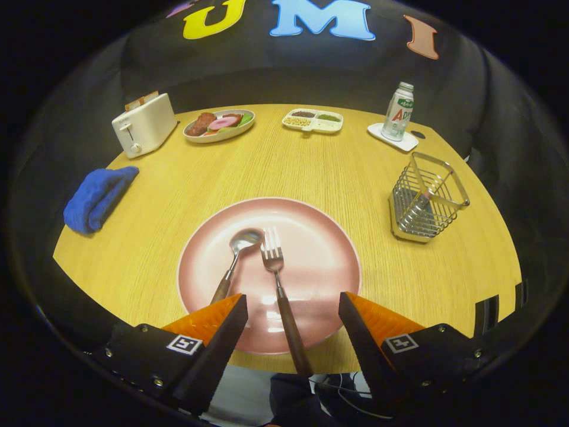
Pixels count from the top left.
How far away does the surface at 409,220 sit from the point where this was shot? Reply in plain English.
Judging by eye, the surface at 409,220 is 20.7cm from the camera.
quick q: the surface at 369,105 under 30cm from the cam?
Nope
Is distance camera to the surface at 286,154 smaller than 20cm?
Nope
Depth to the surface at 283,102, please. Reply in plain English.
Measured from the camera, the surface at 283,102 is 60.4cm away.
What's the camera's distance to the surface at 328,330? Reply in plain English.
The distance from the camera to the surface at 328,330 is 14.7cm.
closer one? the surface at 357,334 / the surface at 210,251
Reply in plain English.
For the surface at 357,334 versus the surface at 210,251, closer to the camera is the surface at 357,334.
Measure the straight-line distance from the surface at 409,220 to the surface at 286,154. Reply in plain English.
The 3D distance between the surface at 409,220 and the surface at 286,154 comes to 26.7cm.
